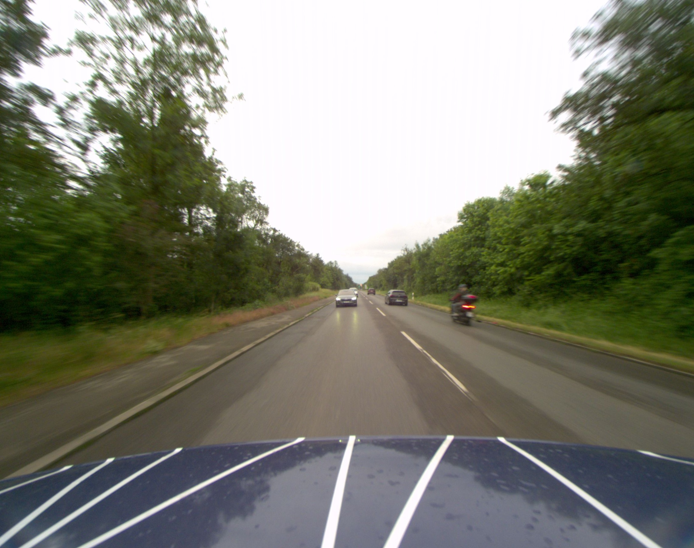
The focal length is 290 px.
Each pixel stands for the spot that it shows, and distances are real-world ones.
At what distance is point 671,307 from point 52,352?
15.6 m

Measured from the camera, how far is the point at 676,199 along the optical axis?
907 centimetres

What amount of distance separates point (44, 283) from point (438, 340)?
10865mm

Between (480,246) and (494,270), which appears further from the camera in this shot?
(480,246)

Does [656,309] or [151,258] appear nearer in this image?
[151,258]

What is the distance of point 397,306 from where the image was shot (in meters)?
24.3

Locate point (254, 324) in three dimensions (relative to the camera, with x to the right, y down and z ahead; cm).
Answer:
(-413, 227, 1301)

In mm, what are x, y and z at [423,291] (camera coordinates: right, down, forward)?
(10847, 2512, 40654)

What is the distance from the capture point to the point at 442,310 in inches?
773

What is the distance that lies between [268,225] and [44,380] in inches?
1266

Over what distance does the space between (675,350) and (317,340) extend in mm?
9505

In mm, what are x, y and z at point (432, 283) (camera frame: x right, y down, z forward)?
(11520, 1270, 38617)

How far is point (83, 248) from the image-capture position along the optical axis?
7163 millimetres

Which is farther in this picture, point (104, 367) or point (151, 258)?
point (151, 258)

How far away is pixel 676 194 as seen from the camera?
9291 millimetres

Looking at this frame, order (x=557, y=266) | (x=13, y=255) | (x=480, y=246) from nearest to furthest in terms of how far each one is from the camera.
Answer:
(x=13, y=255), (x=557, y=266), (x=480, y=246)

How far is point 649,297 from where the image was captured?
31.4 ft

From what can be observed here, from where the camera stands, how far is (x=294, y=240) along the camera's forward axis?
35.8 meters

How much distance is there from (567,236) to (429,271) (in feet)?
74.4

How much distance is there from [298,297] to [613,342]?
21.5 metres

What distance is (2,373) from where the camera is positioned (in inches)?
175

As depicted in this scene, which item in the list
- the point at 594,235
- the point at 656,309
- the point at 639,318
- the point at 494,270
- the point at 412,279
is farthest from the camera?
the point at 412,279

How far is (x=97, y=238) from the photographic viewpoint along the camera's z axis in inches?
280
